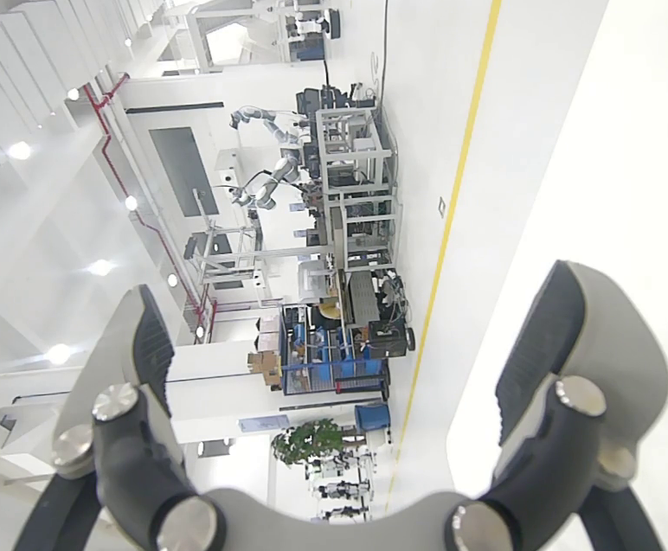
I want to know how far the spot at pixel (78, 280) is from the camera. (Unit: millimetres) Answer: 6140
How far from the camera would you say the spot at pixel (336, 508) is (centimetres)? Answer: 697.5
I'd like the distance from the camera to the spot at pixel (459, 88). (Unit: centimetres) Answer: 223.3
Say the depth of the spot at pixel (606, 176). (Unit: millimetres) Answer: 280
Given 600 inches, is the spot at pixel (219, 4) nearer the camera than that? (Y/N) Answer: Y
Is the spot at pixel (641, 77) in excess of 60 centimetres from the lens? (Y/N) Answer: N
